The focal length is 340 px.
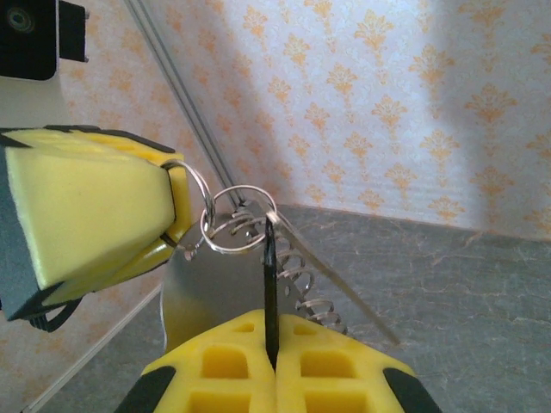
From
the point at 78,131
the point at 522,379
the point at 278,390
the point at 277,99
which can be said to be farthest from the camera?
the point at 277,99

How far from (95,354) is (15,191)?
70.9 cm

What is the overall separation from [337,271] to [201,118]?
51.9cm

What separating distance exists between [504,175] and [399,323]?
0.27 m

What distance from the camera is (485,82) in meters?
0.43

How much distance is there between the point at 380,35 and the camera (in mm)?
479

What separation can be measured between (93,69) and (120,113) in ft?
0.32

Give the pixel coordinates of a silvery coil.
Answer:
(312,277)

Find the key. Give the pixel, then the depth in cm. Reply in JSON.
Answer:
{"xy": [269, 274], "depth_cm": 7.0}

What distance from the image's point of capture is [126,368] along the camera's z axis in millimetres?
595

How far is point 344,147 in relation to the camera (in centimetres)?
64.4

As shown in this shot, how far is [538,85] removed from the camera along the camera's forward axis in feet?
1.32

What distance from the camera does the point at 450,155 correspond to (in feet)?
1.72

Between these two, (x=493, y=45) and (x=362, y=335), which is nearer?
(x=493, y=45)

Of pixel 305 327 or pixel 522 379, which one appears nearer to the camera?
pixel 305 327

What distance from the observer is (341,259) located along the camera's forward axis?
0.62m

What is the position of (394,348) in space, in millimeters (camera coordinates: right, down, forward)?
(157, 196, 453)

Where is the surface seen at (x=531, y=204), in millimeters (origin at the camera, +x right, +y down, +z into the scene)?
(372, 1, 490)

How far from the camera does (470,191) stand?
538 millimetres
